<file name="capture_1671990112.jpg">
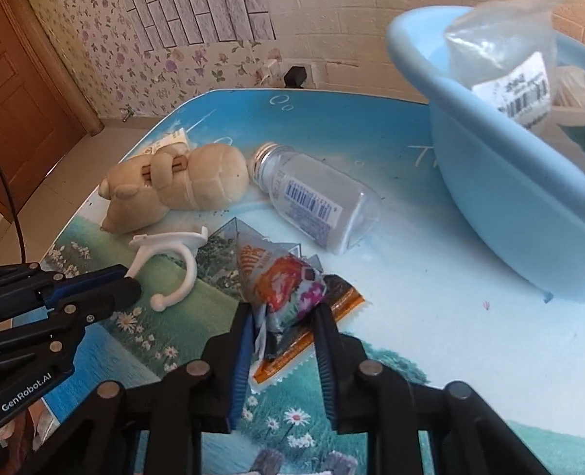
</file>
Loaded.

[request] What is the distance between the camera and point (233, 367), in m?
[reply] 0.079
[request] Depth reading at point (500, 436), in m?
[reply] 0.046
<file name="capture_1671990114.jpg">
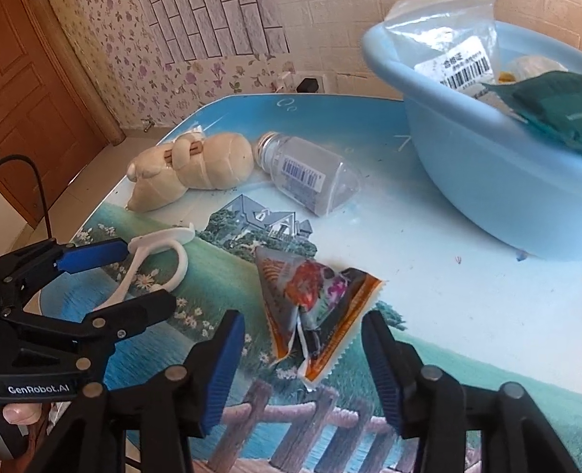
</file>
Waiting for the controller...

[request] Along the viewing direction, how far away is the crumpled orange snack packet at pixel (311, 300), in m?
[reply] 0.129
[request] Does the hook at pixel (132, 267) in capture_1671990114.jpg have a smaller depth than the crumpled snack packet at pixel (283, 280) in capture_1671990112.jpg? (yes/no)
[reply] no
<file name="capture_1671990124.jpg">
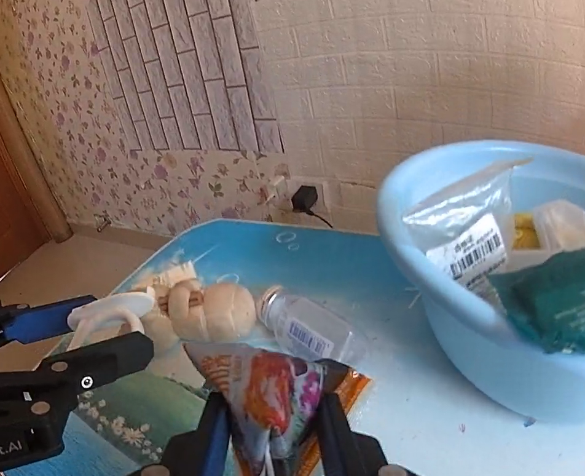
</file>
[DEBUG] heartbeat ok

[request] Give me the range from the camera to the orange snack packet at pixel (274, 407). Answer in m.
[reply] 0.098
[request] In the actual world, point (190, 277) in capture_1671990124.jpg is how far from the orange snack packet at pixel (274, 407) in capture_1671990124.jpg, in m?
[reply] 0.234
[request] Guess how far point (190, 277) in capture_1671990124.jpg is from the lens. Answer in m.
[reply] 0.317
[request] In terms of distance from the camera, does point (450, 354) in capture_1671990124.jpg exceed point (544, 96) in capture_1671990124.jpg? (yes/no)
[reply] no
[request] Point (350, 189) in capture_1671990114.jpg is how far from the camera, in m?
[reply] 0.174
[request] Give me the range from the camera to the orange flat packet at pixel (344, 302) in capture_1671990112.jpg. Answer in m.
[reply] 0.131
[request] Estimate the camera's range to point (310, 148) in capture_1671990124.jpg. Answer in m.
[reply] 0.907
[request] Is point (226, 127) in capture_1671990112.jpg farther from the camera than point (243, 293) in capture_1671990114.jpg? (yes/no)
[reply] yes
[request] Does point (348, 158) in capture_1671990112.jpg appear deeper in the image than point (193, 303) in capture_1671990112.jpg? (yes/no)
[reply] yes
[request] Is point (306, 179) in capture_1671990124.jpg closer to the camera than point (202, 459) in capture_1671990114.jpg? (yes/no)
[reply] no
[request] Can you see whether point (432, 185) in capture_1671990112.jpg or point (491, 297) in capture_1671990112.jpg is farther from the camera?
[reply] point (432, 185) in capture_1671990112.jpg
